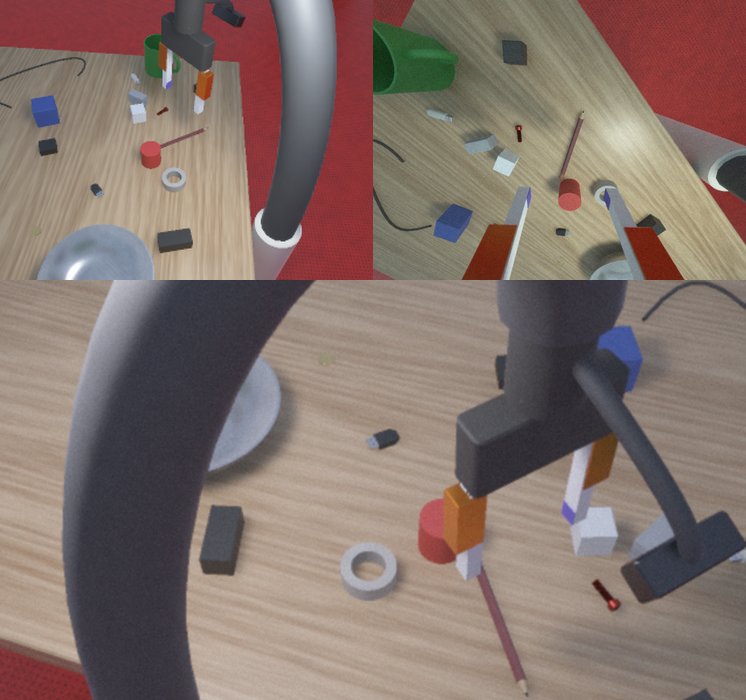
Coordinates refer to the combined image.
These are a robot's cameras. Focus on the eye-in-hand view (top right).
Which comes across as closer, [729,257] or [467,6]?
[467,6]

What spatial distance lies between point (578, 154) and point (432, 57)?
0.255 metres

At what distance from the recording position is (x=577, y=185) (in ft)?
0.987

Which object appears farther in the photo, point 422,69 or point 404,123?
point 404,123

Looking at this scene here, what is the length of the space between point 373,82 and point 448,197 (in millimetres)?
267

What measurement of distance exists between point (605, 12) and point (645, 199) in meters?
0.949

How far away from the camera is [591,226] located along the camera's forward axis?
1.180 feet

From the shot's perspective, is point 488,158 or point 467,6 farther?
point 488,158

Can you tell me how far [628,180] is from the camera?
0.305m

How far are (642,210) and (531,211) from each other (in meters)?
0.255

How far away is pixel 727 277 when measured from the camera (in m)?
0.399

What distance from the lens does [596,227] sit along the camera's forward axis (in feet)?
1.180

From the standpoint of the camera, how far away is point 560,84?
24.4 cm

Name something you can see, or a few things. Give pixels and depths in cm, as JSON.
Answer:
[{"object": "pencil", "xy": [572, 145], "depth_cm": 27.4}, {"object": "cylinder", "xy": [569, 195], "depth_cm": 27.3}, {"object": "plug", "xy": [562, 231], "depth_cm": 35.9}, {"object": "block", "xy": [481, 144], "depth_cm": 26.3}, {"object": "bolt", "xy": [518, 132], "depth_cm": 27.0}, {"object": "cube", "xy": [506, 162], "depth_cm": 26.8}]

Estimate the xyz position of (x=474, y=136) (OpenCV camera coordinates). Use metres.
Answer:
(-0.167, -0.006, 0.289)

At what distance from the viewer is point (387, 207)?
379 mm

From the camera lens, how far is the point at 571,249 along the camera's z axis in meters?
0.395

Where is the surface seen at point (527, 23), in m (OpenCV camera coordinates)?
(-0.048, -0.172, 0.216)
